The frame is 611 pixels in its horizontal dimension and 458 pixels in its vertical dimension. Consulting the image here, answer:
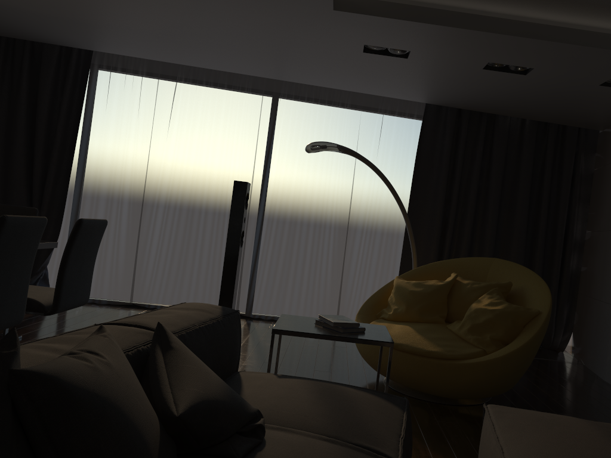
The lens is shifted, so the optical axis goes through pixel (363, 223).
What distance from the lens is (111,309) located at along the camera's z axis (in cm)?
532

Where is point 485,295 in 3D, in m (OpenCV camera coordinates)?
(0.90, 0.52, 3.83)

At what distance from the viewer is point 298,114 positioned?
5.74 meters

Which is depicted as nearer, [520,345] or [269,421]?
[269,421]

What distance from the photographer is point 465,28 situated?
11.4 feet

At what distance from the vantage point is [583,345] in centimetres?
550

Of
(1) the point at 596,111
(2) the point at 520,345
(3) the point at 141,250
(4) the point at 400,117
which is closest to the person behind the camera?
(2) the point at 520,345

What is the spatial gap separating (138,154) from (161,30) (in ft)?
5.63

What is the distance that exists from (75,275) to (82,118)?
2.94 metres

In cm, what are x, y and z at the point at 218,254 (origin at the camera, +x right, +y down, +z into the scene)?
(-156, 33, 566)

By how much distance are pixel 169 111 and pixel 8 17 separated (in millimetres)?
1603

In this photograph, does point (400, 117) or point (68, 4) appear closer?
point (68, 4)

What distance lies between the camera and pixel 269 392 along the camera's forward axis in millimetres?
1973

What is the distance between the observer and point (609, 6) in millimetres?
3313

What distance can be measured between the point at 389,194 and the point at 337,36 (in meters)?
2.30

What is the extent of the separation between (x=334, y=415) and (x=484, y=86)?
11.8 ft

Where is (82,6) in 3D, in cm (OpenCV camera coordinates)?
(-209, -162, 391)

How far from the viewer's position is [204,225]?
5587 mm

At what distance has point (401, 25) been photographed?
11.6 feet

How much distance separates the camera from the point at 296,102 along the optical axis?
19.0 ft

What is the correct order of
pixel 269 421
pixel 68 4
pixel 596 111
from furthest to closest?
pixel 596 111, pixel 68 4, pixel 269 421

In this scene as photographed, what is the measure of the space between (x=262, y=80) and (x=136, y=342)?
4.55 metres

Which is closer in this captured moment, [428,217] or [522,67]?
[522,67]
